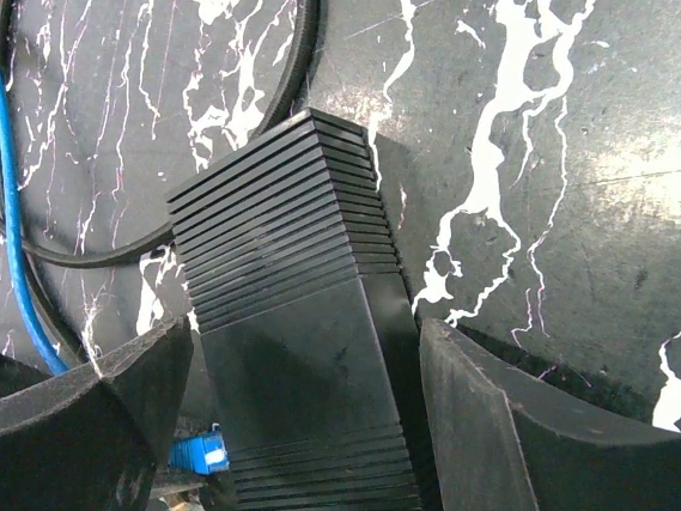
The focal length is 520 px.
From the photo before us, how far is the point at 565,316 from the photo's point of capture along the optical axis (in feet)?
0.437

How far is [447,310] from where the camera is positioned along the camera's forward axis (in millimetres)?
151

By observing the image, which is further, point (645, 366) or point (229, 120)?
point (229, 120)

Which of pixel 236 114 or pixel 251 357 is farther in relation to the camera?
pixel 236 114

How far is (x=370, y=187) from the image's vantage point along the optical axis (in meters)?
0.161

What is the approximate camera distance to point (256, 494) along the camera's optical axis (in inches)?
6.18

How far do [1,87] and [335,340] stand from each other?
0.275 m

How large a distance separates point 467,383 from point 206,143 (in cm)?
15.2

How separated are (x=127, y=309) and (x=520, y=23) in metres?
0.199

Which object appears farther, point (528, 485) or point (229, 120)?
point (229, 120)

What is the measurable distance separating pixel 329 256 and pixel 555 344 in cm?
6.4

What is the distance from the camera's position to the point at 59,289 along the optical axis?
10.87 inches

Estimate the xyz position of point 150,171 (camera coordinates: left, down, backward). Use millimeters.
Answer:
(85, -37, -231)

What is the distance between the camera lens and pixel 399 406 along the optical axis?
13.4 centimetres

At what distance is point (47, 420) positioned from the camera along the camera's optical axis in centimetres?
7.4

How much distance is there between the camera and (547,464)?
0.211 feet

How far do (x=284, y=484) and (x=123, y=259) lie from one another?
137mm

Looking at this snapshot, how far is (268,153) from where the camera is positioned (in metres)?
0.156

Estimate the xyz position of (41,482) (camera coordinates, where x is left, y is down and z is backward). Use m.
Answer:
(0.042, 0.032, -0.070)

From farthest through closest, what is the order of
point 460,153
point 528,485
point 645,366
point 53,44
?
point 53,44 > point 460,153 > point 645,366 > point 528,485

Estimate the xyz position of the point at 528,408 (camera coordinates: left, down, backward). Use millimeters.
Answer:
(-29, 24, -81)

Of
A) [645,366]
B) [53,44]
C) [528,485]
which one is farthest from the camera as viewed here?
[53,44]

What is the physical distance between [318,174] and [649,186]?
0.270 ft
